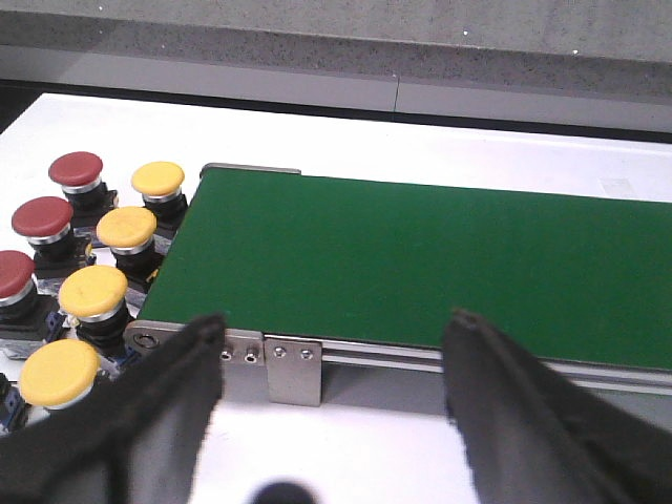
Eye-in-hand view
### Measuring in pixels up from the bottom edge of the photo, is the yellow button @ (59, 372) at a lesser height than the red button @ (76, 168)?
Yes

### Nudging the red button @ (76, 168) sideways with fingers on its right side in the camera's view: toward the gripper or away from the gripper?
Away from the gripper

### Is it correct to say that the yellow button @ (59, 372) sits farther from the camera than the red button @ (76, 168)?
No

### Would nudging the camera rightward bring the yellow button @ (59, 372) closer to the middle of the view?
No

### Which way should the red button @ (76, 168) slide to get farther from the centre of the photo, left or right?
Left

